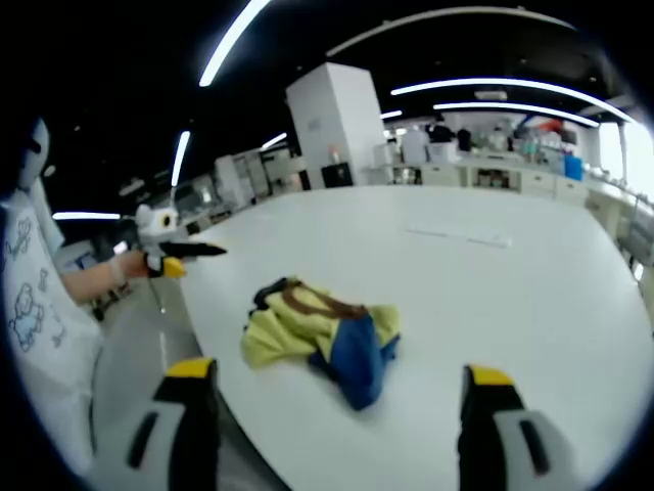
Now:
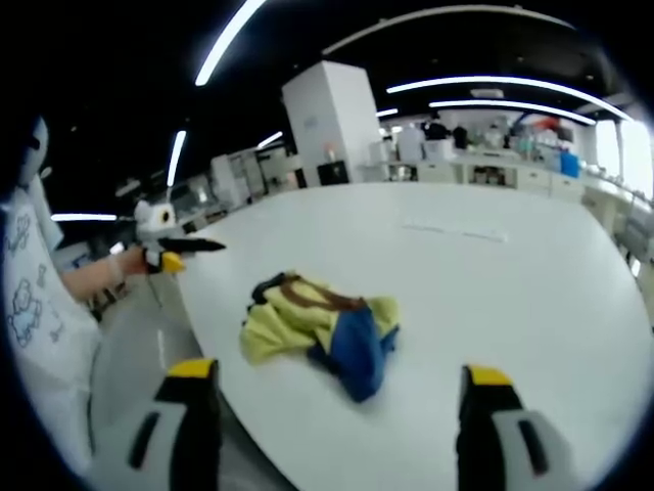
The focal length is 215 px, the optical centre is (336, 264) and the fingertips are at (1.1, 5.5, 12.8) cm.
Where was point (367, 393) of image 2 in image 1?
[366, 402]
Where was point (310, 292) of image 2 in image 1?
[311, 298]
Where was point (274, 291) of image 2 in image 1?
[275, 296]
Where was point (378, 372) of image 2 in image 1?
[377, 382]
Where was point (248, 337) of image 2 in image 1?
[250, 343]
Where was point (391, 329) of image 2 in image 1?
[392, 338]
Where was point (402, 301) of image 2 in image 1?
[403, 309]
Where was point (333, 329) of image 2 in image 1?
[334, 338]
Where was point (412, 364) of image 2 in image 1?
[413, 371]
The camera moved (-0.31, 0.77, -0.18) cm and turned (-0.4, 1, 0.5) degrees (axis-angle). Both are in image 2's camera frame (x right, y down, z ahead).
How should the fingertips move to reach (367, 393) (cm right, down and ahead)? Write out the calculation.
In image 1: (366, 402)
Lens distortion: too large to triangulate
Depth ≈ 19.3 cm
Right of the camera ≈ 3.2 cm
Down from the camera ≈ 13.4 cm
Offset = (right, down, depth) - fingertips = (3.2, 13.4, 19.3) - (1.1, 5.5, 12.8) = (2.1, 7.9, 6.5) cm
Is that point where the fingertips would close? no
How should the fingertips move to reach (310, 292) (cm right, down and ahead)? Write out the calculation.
In image 1: (311, 298)
Lens distortion: small
Corrected for the turn = (311, 298) rotated by (0.4, -1, -0.5) degrees = (308, 297)
Disparity in y = 297 - 292 = 5 px, too small to triangulate
Depth ≈ 33.5 cm
Right of the camera = (x - centre x) × depth / focal length = (310 - 336) × 33.5 / 215 = -4.1 cm
Down from the camera = (y - centre y) × depth / focal length = (292 - 264) × 33.5 / 215 = 4.4 cm
Offset = (right, down, depth) - fingertips = (-4.1, 4.4, 33.5) - (1.1, 5.5, 12.8) = (-5.2, -1.1, 20.7) cm
Is that point where the fingertips would close? no
